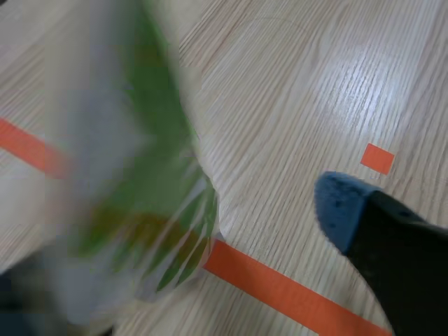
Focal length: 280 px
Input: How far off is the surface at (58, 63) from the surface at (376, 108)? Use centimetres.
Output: ~27cm.
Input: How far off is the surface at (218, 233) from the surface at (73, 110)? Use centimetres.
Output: ~16cm.
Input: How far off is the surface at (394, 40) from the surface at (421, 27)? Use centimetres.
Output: ~3cm.
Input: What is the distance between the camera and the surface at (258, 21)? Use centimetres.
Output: ~25cm.
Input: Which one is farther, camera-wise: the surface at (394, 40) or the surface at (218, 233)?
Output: The surface at (394, 40).
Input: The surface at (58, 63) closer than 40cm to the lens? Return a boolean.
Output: True
